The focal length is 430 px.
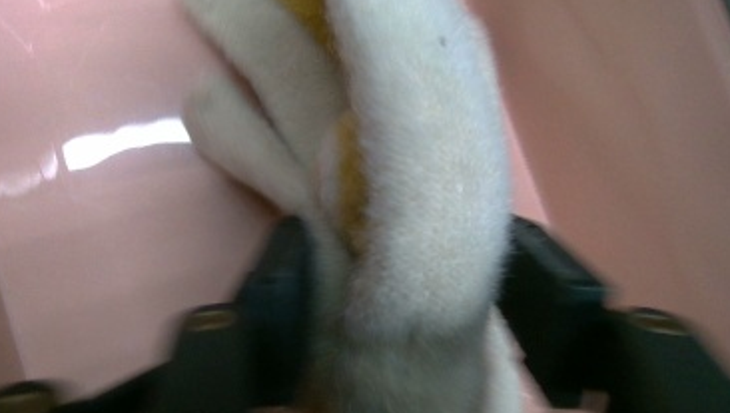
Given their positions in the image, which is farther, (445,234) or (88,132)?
(88,132)

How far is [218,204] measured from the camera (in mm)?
145

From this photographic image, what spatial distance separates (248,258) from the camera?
14.4cm

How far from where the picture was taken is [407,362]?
8.0 centimetres

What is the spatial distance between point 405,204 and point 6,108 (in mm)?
132

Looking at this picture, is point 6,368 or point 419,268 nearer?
point 419,268

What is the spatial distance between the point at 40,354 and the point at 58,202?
0.04 metres

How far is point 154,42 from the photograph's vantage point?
0.485ft

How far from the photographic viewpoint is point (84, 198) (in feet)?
0.44

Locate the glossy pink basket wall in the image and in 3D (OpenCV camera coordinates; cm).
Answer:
(124, 146), at (-7.8, -1.9, 14.0)

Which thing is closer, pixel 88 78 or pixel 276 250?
pixel 276 250

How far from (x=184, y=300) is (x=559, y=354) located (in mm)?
112

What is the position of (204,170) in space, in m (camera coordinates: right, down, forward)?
(-0.054, -0.012, 0.146)

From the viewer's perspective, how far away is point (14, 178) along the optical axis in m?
0.13

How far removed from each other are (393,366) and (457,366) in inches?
0.49

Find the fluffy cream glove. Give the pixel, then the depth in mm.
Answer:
[413,210], 80 mm

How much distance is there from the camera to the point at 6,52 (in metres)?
0.14

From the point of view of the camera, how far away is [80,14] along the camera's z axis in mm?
143

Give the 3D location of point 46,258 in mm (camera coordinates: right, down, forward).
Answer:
(-96, 16, 129)
